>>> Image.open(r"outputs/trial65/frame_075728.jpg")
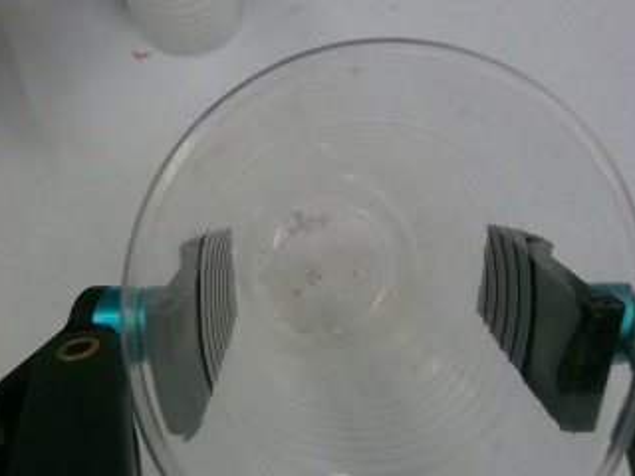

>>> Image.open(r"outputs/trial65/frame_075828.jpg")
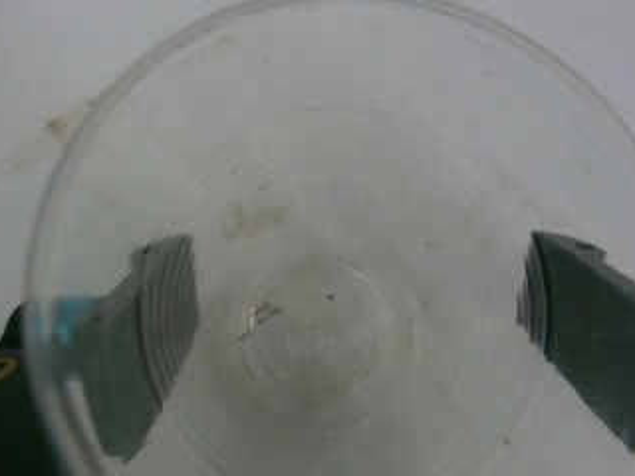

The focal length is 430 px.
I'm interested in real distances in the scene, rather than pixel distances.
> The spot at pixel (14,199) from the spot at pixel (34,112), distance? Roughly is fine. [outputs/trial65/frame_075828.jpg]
approximately 3 cm
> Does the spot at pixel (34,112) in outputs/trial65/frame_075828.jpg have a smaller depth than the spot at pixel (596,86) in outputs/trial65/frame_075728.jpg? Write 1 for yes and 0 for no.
1
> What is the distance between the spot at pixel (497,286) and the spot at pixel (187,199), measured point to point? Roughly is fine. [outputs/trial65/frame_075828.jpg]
approximately 11 cm
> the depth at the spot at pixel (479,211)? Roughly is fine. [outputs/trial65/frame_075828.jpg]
approximately 15 cm
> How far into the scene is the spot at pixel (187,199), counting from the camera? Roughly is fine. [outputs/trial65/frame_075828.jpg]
approximately 14 cm
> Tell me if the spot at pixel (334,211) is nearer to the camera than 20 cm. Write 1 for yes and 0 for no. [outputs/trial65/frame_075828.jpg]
1
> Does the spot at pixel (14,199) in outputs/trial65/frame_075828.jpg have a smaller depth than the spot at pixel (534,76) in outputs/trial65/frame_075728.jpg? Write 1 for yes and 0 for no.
1
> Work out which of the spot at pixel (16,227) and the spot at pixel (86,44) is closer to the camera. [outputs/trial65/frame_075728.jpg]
the spot at pixel (16,227)
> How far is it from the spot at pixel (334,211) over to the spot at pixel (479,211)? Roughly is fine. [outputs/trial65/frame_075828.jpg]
approximately 5 cm
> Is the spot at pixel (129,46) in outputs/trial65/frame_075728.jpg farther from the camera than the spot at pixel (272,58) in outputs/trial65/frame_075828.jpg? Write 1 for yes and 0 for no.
1
